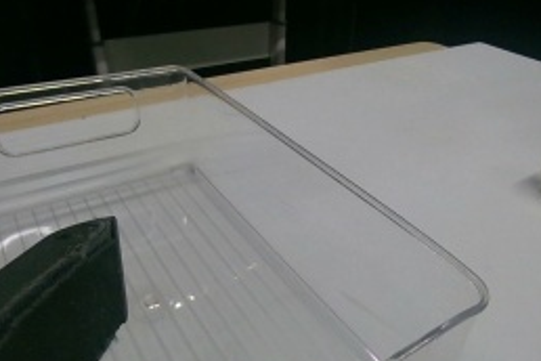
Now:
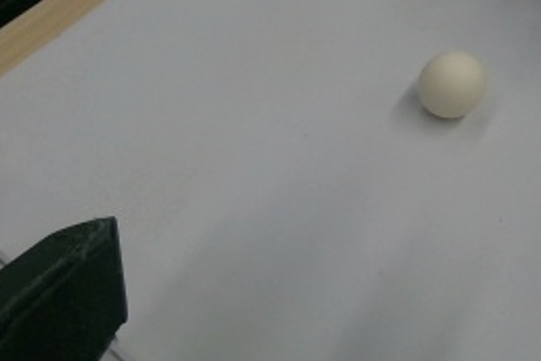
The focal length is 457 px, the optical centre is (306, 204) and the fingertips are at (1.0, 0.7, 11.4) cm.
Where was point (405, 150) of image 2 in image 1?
[522, 208]
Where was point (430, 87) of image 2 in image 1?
out of view
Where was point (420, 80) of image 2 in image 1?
out of view
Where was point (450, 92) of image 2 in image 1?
out of view
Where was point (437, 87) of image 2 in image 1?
out of view
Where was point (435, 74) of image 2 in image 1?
out of view
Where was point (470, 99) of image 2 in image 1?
out of view
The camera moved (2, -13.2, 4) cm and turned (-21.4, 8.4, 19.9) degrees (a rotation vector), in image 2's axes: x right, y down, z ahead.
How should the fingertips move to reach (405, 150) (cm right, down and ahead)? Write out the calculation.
Same point in image 1: (522, 208)
Lens distortion: small
Without the rotation = (522, 208) rotated by (21.4, -8.4, -19.9) degrees = (420, -30)
Disparity in y = -30 - 150 = -180 px
Pixels from centre = -30 - 204 = -234 px
Depth = (focal length * move down - pixels from centre * move ahead) / disparity = (457 * (-13.2) - (-234) * 4) / (-180) = (-6032.4 - (-936)) / (-180) = -5096.4 / (-180) = 28.3 cm
Right of the camera = (x - centre x) * depth / focal length = (405 - 306) * 28.3 / 457 = 6.1 cm
Down from the camera = (y - centre y) * depth / focal length = (150 - 204) * 28.3 / 457 = -3.3 cm
Offset = (right, down, depth) - fingertips = (6.1, -3.3, 28.3) - (1.0, 0.7, 11.4) = (5.1, -4.0, 16.9) cm
Is that point where the fingertips would close? no
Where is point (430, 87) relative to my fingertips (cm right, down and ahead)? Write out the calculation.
Same point in image 1: out of view, so can't triangulate
Depth ~ 27.0 cm
Right of the camera = (x - centre x) * depth / focal length = (430 - 306) * 27.0 / 457 = 7.3 cm
Down from the camera = (y - centre y) * depth / focal length = (87 - 204) * 27.0 / 457 = -6.9 cm
Offset = (right, down, depth) - fingertips = (7.3, -6.9, 27.0) - (1.0, 0.7, 11.4) = (6.3, -7.6, 15.6) cm
Is that point where the fingertips would close? no
